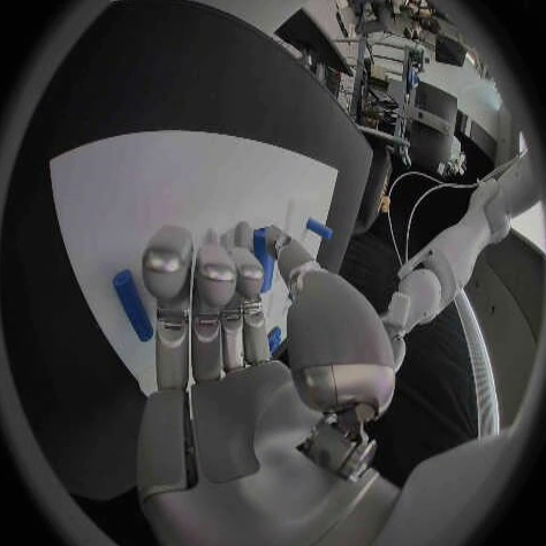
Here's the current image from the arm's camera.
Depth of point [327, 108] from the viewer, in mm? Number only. 177
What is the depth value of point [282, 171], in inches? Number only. 6.4
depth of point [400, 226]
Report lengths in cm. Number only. 215.0
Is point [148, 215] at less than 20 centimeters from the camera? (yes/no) Yes
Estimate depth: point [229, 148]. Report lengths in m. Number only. 0.108
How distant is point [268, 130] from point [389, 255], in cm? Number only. 263.4
